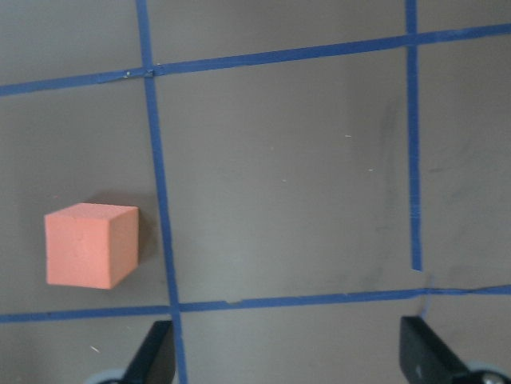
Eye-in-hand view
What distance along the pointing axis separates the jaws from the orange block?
149 mm.
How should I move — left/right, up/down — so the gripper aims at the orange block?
152 mm left and 5 mm up.
